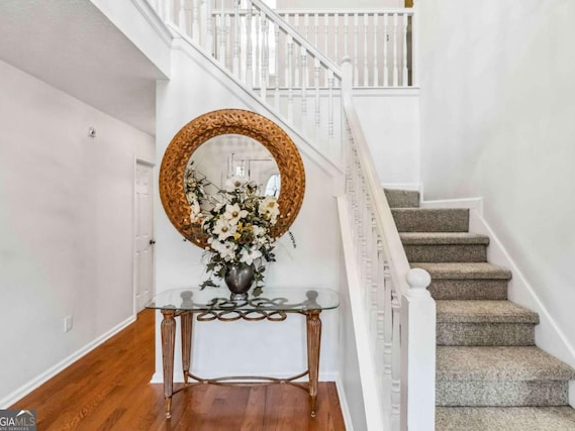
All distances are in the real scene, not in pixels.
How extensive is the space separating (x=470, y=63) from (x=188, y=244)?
2.60 m

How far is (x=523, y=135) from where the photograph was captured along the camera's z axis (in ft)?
6.93

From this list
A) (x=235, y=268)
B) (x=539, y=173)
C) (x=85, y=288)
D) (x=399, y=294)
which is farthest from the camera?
(x=85, y=288)

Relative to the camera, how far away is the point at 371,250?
171cm

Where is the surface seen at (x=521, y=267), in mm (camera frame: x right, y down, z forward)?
(1394, 312, 2111)

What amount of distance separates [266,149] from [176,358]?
5.62 ft

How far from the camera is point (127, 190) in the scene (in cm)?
413

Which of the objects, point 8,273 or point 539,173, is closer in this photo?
point 539,173

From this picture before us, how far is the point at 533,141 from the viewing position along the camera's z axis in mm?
2021

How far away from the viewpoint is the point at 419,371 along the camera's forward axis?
1.14 m

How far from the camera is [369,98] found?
4005 mm

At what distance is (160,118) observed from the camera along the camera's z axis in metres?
2.72

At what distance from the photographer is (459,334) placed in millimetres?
1954

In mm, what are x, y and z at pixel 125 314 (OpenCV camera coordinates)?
(-1789, 1097, 4030)

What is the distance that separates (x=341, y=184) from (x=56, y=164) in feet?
7.50

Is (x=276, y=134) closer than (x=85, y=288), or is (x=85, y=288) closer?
(x=276, y=134)

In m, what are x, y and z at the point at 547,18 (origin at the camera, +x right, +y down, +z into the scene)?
(1.40, -1.06, 1.91)

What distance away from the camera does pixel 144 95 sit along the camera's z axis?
3068mm

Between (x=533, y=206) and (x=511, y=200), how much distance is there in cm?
22

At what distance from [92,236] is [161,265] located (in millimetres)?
1157

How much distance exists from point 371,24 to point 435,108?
5.06 feet

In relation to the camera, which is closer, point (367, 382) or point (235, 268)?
point (367, 382)

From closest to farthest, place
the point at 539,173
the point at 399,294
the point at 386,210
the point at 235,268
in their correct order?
1. the point at 399,294
2. the point at 386,210
3. the point at 539,173
4. the point at 235,268
